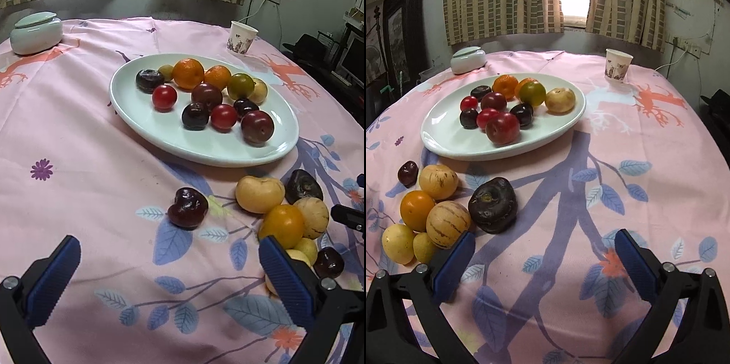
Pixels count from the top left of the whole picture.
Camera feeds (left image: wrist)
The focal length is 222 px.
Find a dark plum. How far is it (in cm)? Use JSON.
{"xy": [188, 207], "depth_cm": 17.0}
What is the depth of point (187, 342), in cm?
11.9
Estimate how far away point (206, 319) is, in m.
0.13
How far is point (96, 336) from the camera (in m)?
0.12
